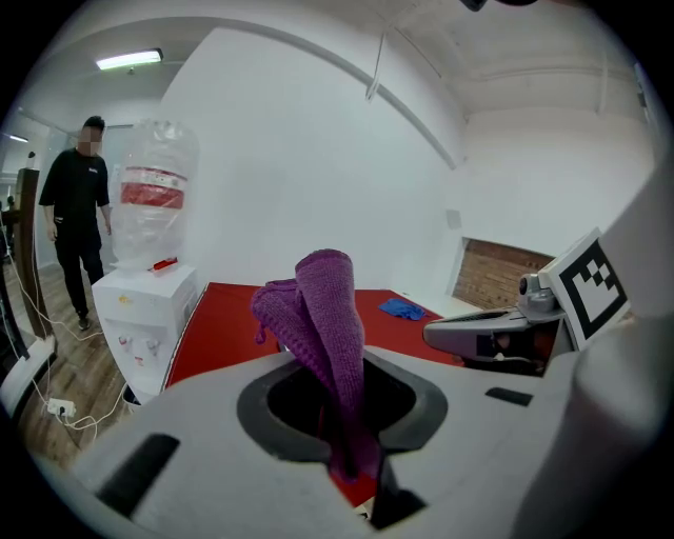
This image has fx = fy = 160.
Next: depth of the point at (315, 143) minus depth of the purple cloth at pixel (326, 316).
=> 607 mm.
What distance separates the point at (376, 283) from the camera?
=> 1158 mm.
Is the point at (228, 190) located more distant from the camera compared to the point at (371, 282)?
=> No.
